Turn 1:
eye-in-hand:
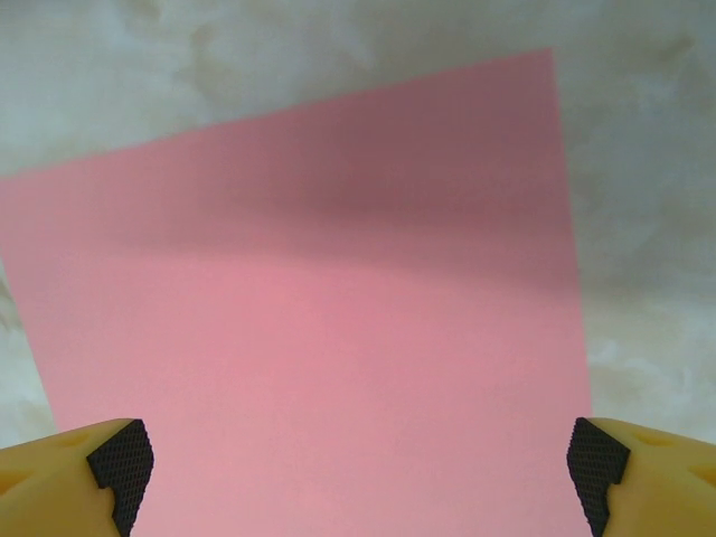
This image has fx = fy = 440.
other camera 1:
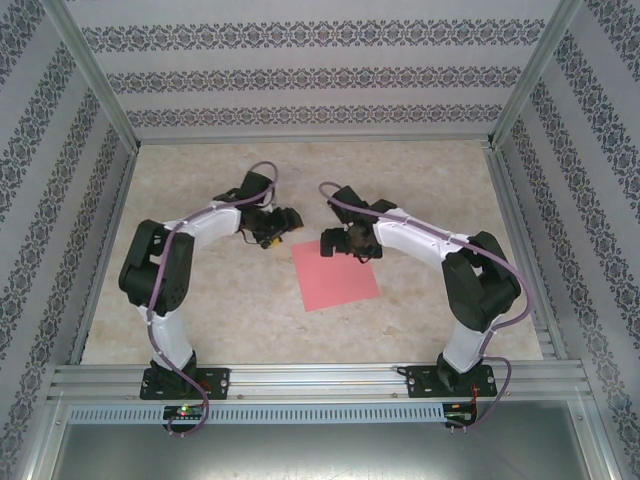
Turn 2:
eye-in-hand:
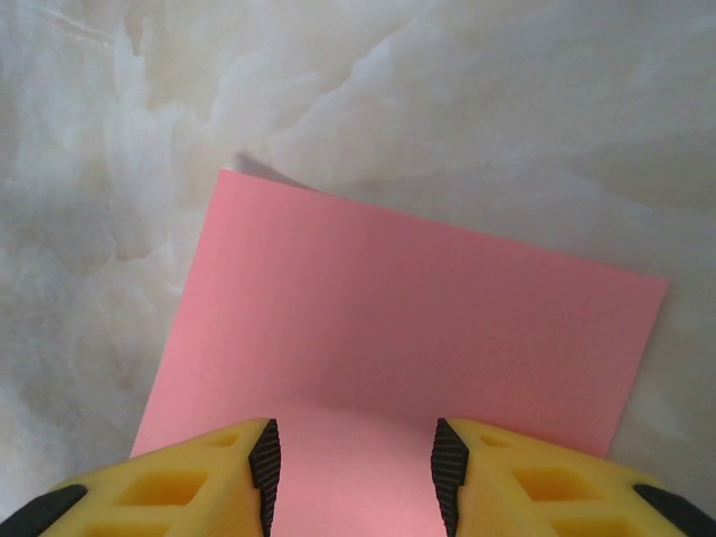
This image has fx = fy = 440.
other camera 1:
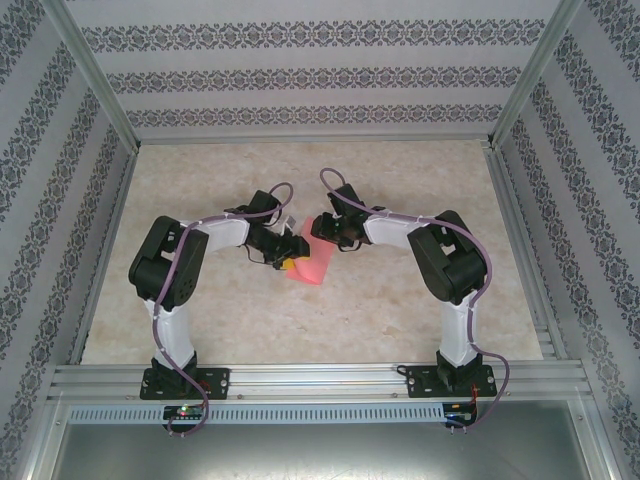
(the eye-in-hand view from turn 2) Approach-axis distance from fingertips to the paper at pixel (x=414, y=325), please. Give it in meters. 0.010 metres.
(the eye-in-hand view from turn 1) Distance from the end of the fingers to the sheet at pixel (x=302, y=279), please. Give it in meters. 0.065 metres.
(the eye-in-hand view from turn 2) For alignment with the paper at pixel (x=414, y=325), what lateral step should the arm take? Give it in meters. 0.011 metres to the right.
